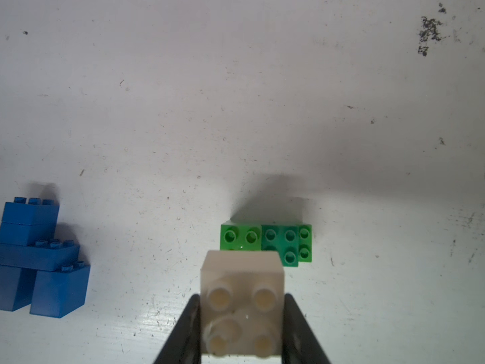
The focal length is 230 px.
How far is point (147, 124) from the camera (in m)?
0.267
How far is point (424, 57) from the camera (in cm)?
26.5
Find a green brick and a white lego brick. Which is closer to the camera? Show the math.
Green brick: pixel (240, 236), depth ≈ 17.3 cm
White lego brick: pixel (242, 276), depth ≈ 8.4 cm
Compare the depths: 8.4 < 17.3
Closer to the camera: white lego brick
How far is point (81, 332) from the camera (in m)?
0.241
